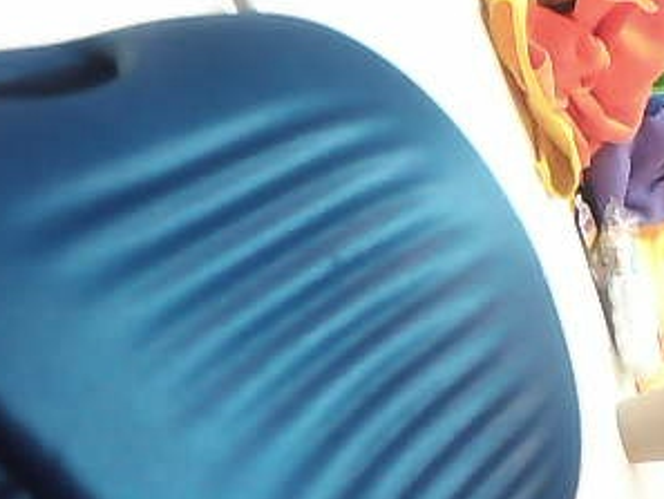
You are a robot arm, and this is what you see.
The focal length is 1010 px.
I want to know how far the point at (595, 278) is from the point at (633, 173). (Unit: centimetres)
12.1 cm
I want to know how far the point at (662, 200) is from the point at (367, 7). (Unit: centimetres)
51.6 cm
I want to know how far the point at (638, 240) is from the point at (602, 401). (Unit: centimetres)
21.7 cm
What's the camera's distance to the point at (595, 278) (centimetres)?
85.1 cm
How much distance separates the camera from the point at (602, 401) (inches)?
29.8 in
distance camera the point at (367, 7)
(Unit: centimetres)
51.5 cm
